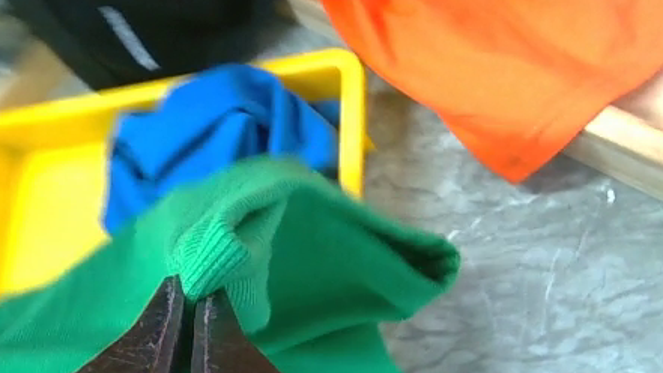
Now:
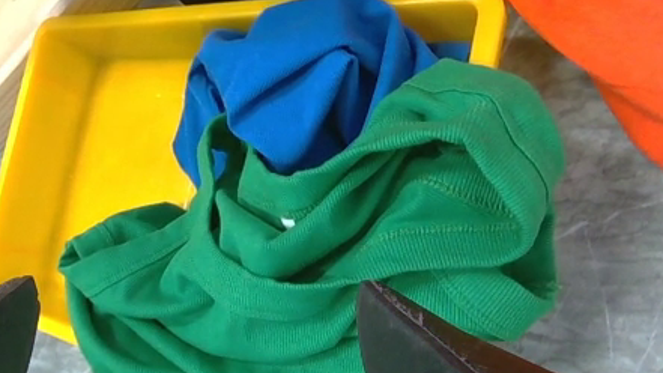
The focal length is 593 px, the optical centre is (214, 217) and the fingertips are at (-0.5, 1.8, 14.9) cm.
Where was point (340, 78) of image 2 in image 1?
[241, 134]
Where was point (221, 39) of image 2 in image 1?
[134, 117]
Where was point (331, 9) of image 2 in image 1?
[224, 80]
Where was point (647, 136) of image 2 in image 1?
[485, 153]
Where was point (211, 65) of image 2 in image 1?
[129, 139]
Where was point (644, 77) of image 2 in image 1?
[472, 108]
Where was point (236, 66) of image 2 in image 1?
[152, 137]
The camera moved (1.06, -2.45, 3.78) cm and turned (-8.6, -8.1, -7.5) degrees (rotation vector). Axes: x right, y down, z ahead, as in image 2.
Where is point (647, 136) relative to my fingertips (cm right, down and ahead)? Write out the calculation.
Same point in image 1: (485, 153)
Lens distortion: small
Corrected for the turn = (485, 153) rotated by (8.6, 8.1, 7.5) degrees = (616, 98)
Parallax in y = 98 - 136 = -38 px
Pixels from centre = 98 - 217 = -119 px
Depth = (focal length · move down - pixels from centre · move ahead) / parallax = (593 · (-2.45) - (-119) · 3.78) / (-38) = (-1452.85 - (-449.82)) / (-38) = -1003.03 / (-38) = 26.4 cm
Right of the camera ≈ 19.6 cm
Down from the camera ≈ -3.7 cm
Offset = (right, down, depth) - fingertips = (19.6, -3.7, 26.4) - (-0.5, 1.8, 14.9) = (20.1, -5.5, 11.5) cm
If I closed now, would that point be between the fingertips? no
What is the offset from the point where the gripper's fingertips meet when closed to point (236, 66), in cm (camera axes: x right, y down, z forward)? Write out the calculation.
Same point in image 1: (152, 137)
Lens distortion: small
Corrected for the turn = (152, 137) rotated by (8.6, 8.1, 7.5) degrees = (253, 42)
Parallax in y = 42 - 66 = -24 px
Pixels from centre = 42 - 217 = -175 px
Depth = (focal length · move down - pixels from centre · move ahead) / parallax = (593 · (-2.45) - (-175) · 3.78) / (-24) = (-1452.85 - (-661.5)) / (-24) = -791.35 / (-24) = 33.0 cm
Right of the camera = (x - centre x) · depth / focal length = (236 - 214) · 33.0 / 593 = 1.2 cm
Down from the camera = (y - centre y) · depth / focal length = (66 - 217) · 33.0 / 593 = -8.4 cm
Offset = (right, down, depth) - fingertips = (1.2, -8.4, 33.0) - (-0.5, 1.8, 14.9) = (1.7, -10.2, 18.1) cm
If I closed now, would that point be between the fingertips? no
